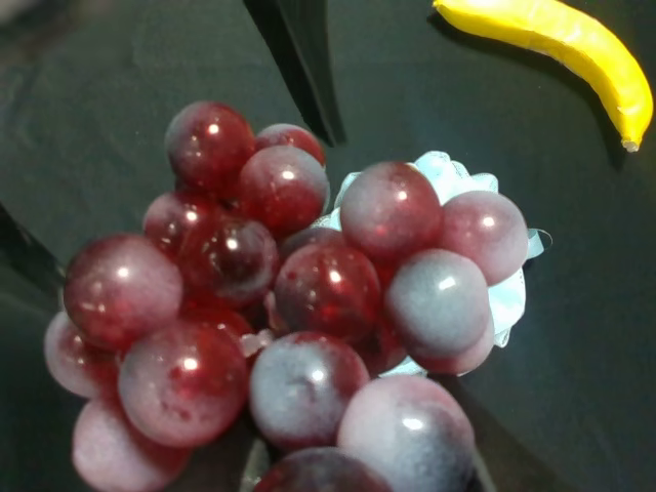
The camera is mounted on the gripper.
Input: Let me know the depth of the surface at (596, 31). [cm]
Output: About 48.8 cm
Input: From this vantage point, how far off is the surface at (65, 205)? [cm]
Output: About 41.7 cm
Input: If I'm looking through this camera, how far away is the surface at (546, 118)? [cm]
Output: About 50.6 cm
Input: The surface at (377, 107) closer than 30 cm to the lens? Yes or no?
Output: No
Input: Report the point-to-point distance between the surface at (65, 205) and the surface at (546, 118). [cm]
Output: About 36.9 cm
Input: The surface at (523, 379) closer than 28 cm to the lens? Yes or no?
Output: No
